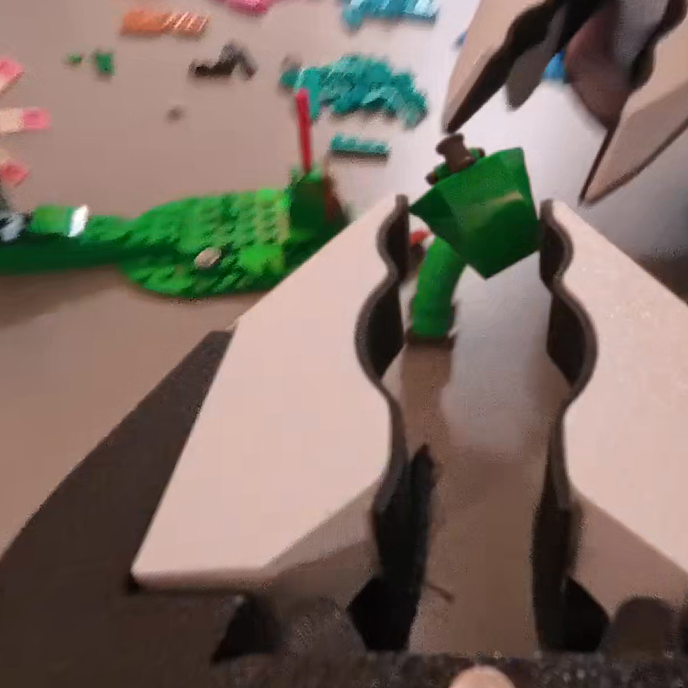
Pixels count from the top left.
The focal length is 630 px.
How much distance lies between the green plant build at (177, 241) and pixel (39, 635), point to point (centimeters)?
21.7 centimeters
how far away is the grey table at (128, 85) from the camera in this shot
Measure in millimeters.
378 millimeters
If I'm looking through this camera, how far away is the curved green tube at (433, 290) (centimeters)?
22.7 centimeters
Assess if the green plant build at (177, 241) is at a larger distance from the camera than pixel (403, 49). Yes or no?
No
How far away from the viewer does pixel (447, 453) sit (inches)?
8.3 inches
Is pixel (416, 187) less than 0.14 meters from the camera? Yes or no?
No
